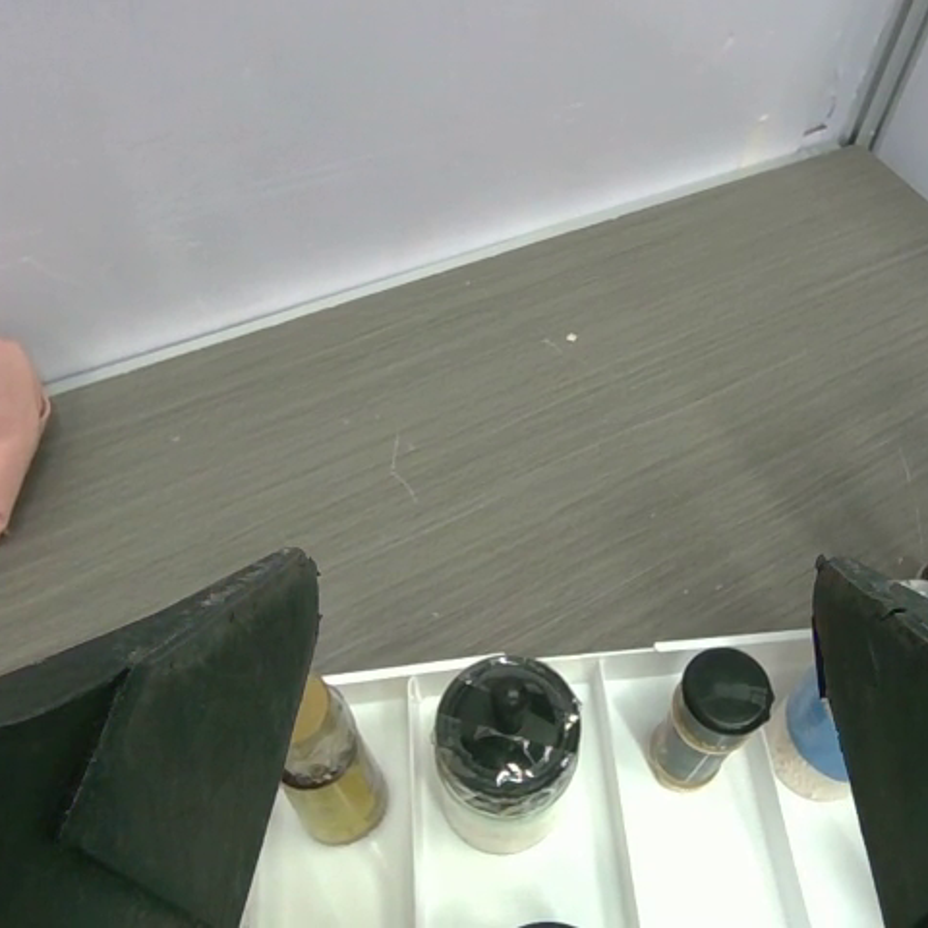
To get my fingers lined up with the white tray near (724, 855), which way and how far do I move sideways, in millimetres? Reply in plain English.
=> The side offset from the fingertips to the white tray near (724, 855) works out to 79 millimetres right.
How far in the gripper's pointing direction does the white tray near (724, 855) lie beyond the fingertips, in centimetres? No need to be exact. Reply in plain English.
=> The approach-axis offset between the TCP and the white tray near (724, 855) is 4 centimetres.
